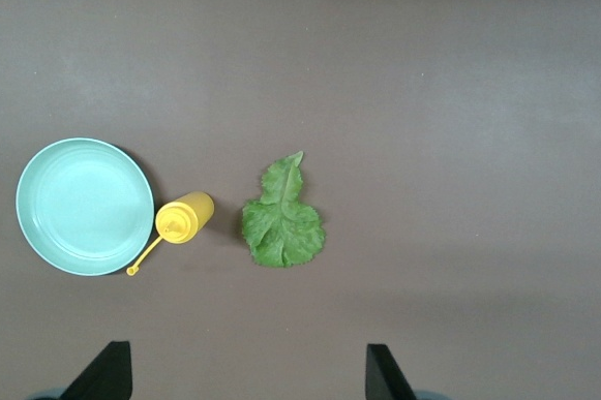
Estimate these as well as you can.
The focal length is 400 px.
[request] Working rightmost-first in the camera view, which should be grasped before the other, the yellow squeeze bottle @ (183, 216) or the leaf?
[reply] the leaf
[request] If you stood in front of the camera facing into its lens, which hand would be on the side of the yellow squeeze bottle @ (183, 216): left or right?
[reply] right
